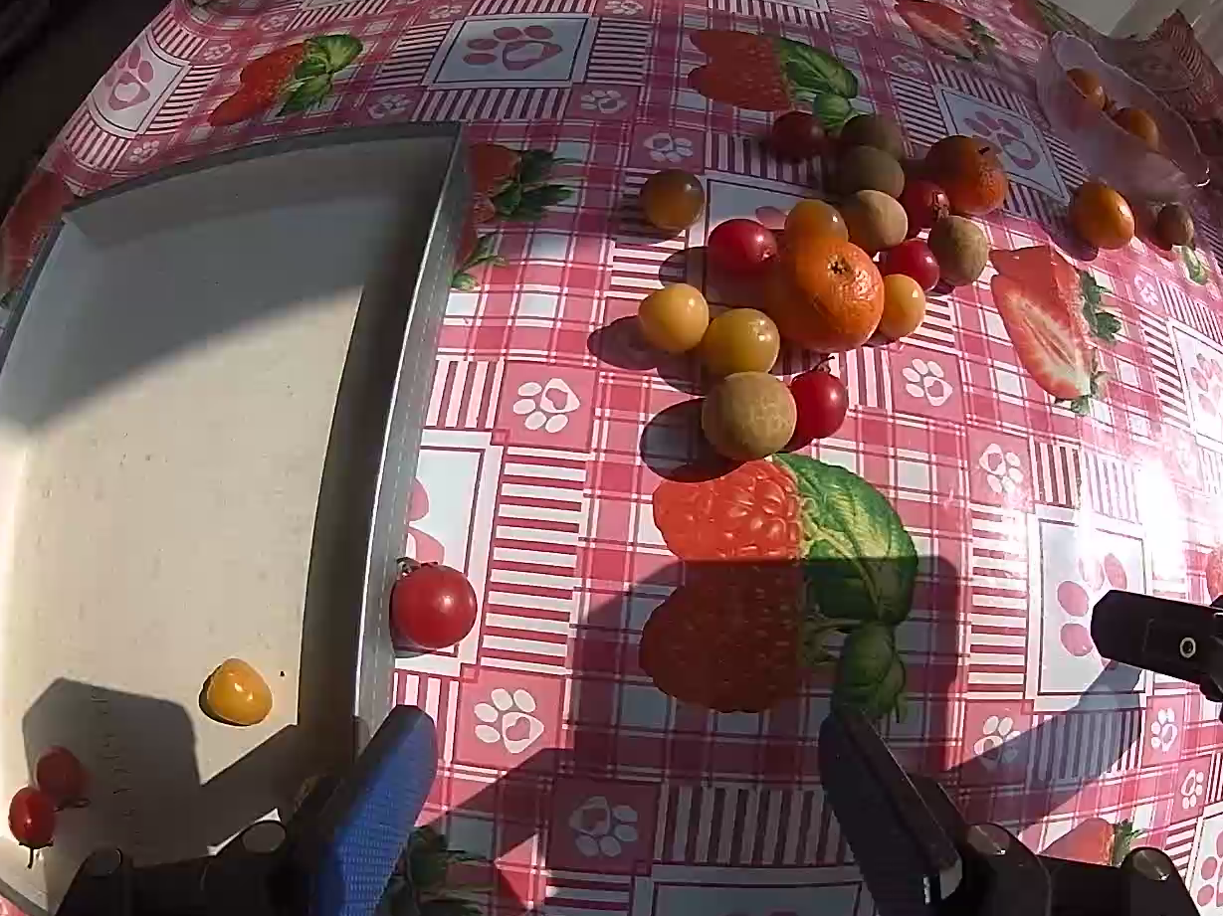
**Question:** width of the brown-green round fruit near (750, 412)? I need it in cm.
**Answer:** 2.7 cm, roughly.

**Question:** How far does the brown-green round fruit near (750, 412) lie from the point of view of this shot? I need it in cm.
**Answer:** The camera is 16.5 cm from the brown-green round fruit near (750, 412).

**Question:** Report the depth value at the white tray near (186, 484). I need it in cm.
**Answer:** It's about 17.5 cm away.

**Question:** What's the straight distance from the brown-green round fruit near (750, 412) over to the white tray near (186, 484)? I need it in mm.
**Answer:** 190 mm

